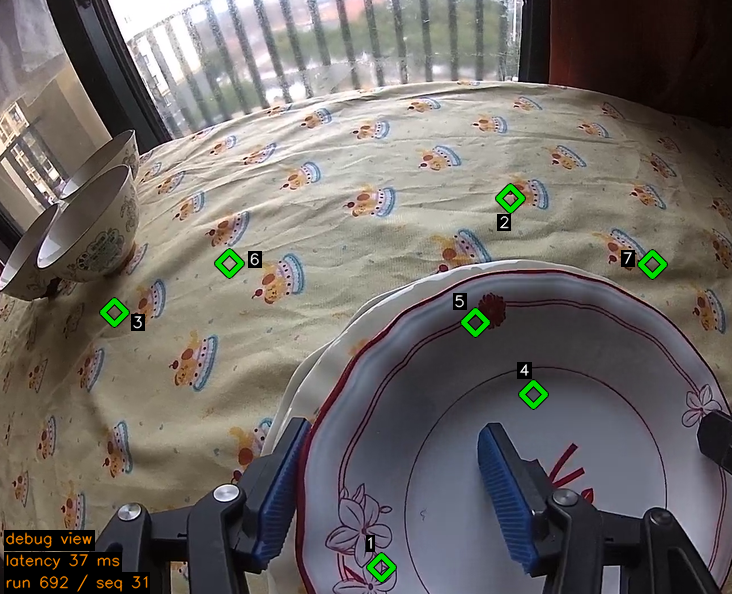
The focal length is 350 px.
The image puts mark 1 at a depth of eight centimetres.
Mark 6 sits twenty-four centimetres from the camera.
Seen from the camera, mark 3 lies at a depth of twenty-four centimetres.
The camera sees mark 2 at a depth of twenty-three centimetres.
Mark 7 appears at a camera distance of eighteen centimetres.
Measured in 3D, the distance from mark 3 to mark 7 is forty-one centimetres.
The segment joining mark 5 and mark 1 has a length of nine centimetres.
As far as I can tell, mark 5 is twelve centimetres from the camera.
